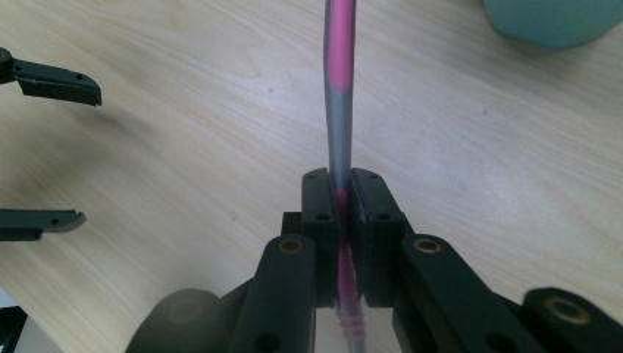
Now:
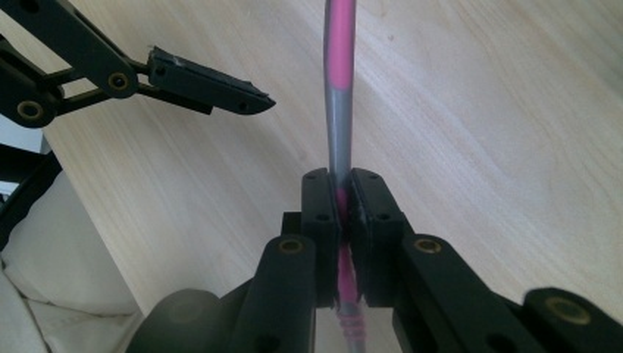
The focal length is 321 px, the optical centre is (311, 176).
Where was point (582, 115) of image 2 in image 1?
[443, 96]
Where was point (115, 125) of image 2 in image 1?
[63, 250]
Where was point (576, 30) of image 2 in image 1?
[409, 34]
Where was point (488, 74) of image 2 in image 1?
[358, 91]
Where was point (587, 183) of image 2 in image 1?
[471, 149]
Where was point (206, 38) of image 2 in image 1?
[122, 146]
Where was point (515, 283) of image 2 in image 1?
hidden
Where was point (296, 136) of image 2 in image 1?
[221, 201]
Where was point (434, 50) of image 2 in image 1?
[308, 88]
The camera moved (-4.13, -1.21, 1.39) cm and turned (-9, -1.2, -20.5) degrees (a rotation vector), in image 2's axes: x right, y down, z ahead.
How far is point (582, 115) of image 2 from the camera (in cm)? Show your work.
Same point in image 1: (443, 96)
Lens distortion: small
Corrected for the turn = (443, 96) rotated by (9, 1.2, 20.5) degrees = (486, 96)
Disparity in x = 486 − 582 = -96 px
Pixels from centre = 486 − 311 = 175 px
Depth = (focal length × move right − pixels from centre × move ahead) / disparity = (321 × (-4.13) − 175 × 1.39) / (-96) = (-1325.73 − 243.25) / (-96) = -1568.98 / (-96) = 16.3 cm
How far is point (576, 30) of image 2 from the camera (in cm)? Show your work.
Same point in image 1: (409, 34)
Lens distortion: small
Corrected for the turn = (409, 34) rotated by (9, 1.2, 20.5) degrees = (481, 19)
Disparity in x = 481 − 576 = -95 px
Pixels from centre = 481 − 311 = 170 px
Depth = (focal length × move right − pixels from centre × move ahead) / disparity = (321 × (-4.13) − 170 × 1.39) / (-95) = (-1325.73 − 236.3) / (-95) = -1562.03 / (-95) = 16.4 cm
